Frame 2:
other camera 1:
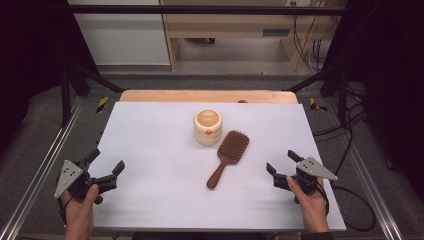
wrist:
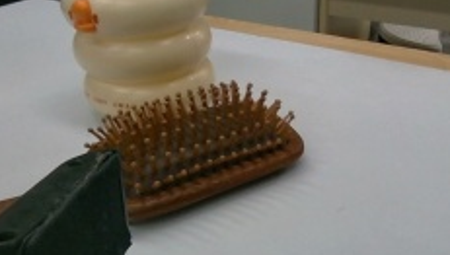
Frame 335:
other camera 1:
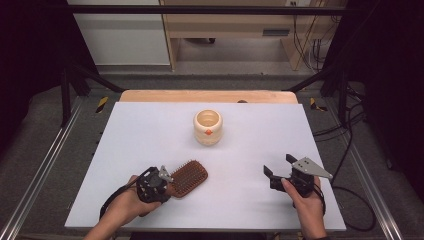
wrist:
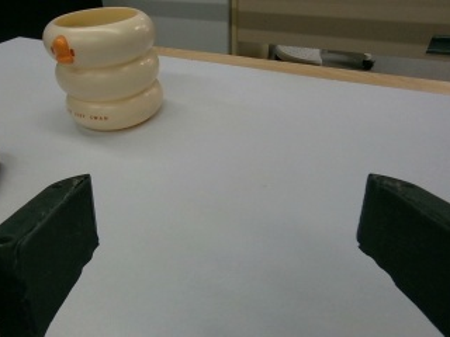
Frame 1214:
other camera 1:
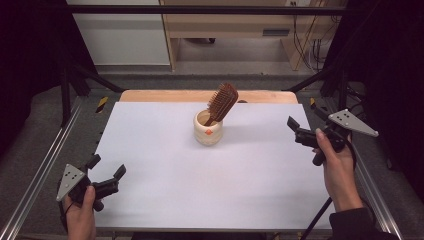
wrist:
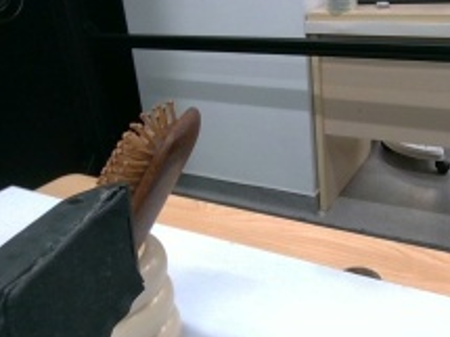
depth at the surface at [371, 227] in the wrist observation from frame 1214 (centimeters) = 160
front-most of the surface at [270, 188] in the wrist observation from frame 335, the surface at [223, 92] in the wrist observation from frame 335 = surface at [270, 188] in the wrist observation from frame 335
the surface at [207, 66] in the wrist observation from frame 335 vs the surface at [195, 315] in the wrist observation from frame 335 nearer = surface at [195, 315] in the wrist observation from frame 335
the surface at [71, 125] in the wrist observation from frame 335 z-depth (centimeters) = 31
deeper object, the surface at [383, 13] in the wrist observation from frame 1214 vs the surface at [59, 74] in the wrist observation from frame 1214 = surface at [59, 74] in the wrist observation from frame 1214
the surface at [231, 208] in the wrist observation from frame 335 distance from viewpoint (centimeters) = 22
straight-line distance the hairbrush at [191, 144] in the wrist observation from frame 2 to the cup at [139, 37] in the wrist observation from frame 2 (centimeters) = 9
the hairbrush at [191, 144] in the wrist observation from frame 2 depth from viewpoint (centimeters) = 24
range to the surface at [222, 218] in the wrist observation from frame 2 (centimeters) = 23
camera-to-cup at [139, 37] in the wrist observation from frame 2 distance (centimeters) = 29
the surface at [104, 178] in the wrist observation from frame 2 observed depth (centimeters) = 9
